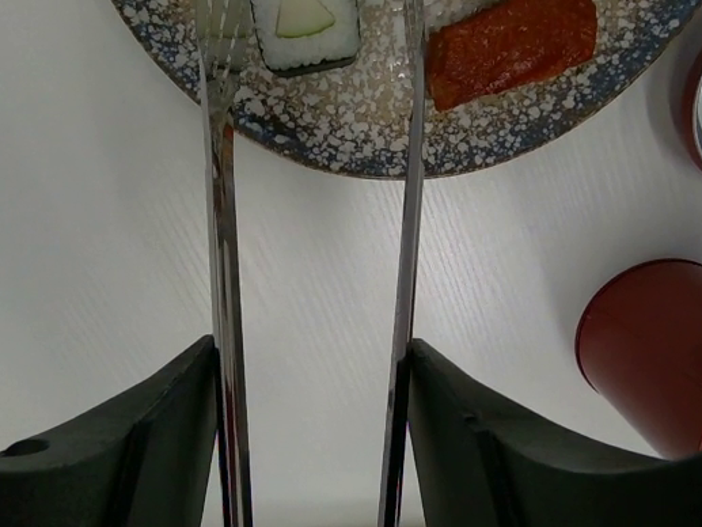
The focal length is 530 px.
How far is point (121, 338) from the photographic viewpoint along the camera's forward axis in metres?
0.275

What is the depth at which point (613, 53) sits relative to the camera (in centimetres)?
23.4

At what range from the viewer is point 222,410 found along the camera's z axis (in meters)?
0.138

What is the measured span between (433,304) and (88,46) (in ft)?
0.672

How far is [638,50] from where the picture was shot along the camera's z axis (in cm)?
23.0

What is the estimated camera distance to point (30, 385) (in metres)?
0.280

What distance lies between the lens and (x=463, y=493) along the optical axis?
9.1cm

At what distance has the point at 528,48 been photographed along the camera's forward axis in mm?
220

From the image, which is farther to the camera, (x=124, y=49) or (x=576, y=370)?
(x=576, y=370)

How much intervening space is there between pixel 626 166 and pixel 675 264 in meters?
0.057

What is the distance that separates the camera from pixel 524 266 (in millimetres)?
276

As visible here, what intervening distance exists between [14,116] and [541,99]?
9.47 inches

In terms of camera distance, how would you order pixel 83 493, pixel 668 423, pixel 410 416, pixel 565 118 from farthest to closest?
pixel 565 118 > pixel 668 423 > pixel 410 416 > pixel 83 493

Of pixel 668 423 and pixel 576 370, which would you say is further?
pixel 576 370

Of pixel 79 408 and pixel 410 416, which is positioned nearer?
pixel 410 416

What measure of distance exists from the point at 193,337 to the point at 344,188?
112mm

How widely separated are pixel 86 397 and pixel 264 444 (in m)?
0.103

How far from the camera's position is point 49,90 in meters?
0.237

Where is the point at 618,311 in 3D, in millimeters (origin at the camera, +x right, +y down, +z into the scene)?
(131, 24, 264)

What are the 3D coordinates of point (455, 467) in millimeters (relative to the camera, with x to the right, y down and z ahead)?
(19, 37, 97)

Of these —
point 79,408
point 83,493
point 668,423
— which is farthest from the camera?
point 79,408

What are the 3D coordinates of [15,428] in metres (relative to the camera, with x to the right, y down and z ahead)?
(-0.192, 0.094, 0.287)

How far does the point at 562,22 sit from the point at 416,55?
59mm
